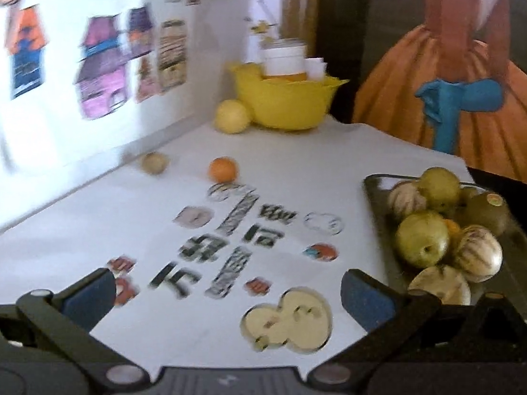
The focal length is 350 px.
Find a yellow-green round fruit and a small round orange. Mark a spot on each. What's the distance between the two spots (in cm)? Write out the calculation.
Yellow-green round fruit: at (231, 117), depth ~ 56.8 cm
Small round orange: at (223, 171), depth ~ 41.0 cm
Gap in the image plane ~ 9.5 cm
Depth gap = 56.8 - 41.0 = 15.8 cm
Total distance = sqrt(gap in the image plane**2 + depth gap**2) = sqrt(9.5**2 + 15.8**2) = 18.4 cm
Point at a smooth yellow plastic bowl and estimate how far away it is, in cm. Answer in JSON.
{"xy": [279, 104], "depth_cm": 57.2}
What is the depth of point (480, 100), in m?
0.74
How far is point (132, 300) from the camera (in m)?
0.23
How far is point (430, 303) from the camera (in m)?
0.09
